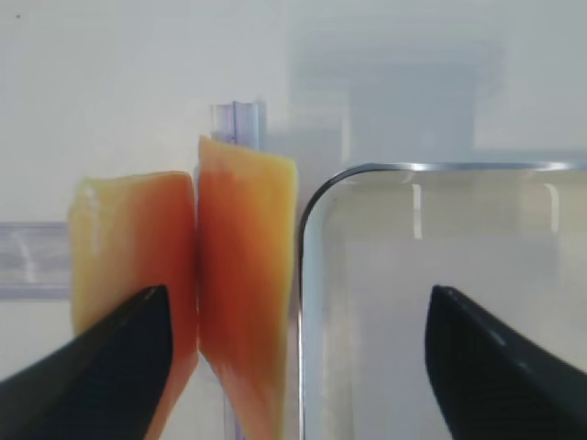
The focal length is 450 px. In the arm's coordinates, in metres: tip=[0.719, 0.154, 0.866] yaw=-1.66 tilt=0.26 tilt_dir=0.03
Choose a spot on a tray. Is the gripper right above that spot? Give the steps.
Tray: pixel (316, 196)
Where the gripper would land: (298, 303)
Error right in the image ≈ 0.007 m
Error up in the image ≈ 0.021 m
Image right, in the arm's axes = (cos(yaw), sin(yaw)) = (cos(-1.66), sin(-1.66)) = (-0.089, -0.996)
Image up, in the arm's axes = (-sin(yaw), cos(yaw)) = (0.996, -0.089)
Move = error right × image right + error up × image up = 0.007 × (-0.089, -0.996) + 0.021 × (0.996, -0.089) = (0.020, -0.009) m
Target = tip + move = (0.719, 0.154) + (0.020, -0.009) = (0.739, 0.145) m
Length of the move = √(0.020² + (-0.009)²) = 0.022 m
Lined up (within 0.02 m)? 0.022 ≥ 0.02, so no
